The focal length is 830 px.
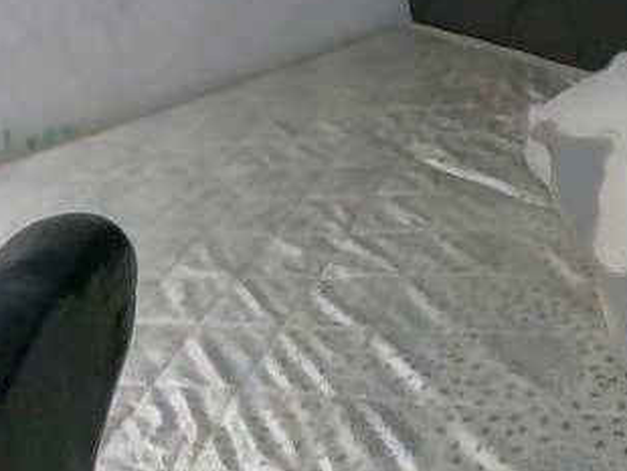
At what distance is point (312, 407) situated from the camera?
0.701 metres

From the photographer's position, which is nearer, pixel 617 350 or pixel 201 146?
pixel 617 350

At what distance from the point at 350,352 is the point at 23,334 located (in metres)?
0.693

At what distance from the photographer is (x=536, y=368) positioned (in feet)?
2.252

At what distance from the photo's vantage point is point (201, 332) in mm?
833

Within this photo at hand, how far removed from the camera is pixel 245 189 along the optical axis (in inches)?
43.57

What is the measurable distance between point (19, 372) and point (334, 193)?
3.198 feet

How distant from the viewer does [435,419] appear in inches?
25.94

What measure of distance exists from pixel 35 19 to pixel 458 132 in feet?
2.381

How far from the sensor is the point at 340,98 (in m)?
1.328

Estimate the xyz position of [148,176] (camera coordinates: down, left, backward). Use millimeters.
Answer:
(-86, 240, -1208)

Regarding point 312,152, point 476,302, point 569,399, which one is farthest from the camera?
point 312,152

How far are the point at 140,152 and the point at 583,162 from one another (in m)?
0.748

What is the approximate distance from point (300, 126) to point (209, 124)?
0.173 metres

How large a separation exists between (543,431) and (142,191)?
718mm

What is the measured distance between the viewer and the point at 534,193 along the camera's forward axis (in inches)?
37.09

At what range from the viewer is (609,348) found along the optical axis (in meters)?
0.689

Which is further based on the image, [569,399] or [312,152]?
[312,152]

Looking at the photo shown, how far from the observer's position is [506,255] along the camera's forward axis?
0.842 metres

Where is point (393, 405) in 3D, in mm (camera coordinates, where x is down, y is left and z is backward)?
(141, -67, -683)

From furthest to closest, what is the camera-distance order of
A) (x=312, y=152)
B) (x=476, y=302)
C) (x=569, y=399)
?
(x=312, y=152) > (x=476, y=302) > (x=569, y=399)

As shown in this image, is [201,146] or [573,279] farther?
[201,146]

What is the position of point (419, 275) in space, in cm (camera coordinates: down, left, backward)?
(4.1, -11.0, -84.5)
